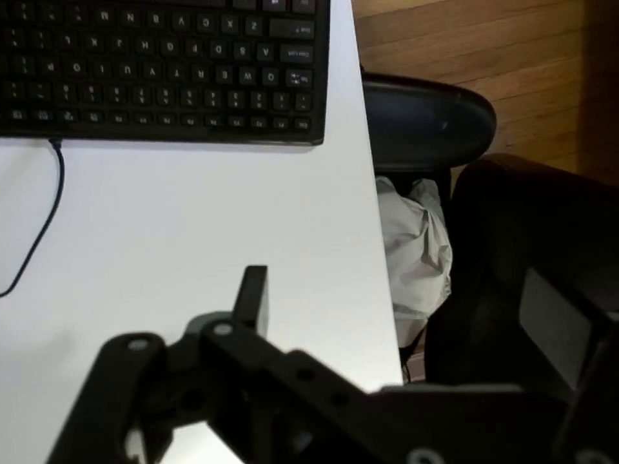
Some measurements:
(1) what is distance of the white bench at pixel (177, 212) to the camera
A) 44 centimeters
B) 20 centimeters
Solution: A
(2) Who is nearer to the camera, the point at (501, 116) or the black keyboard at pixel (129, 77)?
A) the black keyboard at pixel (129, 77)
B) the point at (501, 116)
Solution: A
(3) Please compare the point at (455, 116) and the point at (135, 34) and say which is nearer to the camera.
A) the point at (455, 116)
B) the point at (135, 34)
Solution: B
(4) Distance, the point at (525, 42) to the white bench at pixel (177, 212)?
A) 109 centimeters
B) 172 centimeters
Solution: A
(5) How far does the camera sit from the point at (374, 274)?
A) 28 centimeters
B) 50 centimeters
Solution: B
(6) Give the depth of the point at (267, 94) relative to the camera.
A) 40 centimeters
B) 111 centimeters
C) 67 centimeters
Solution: A
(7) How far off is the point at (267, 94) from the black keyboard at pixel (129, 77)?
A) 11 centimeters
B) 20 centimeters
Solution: A
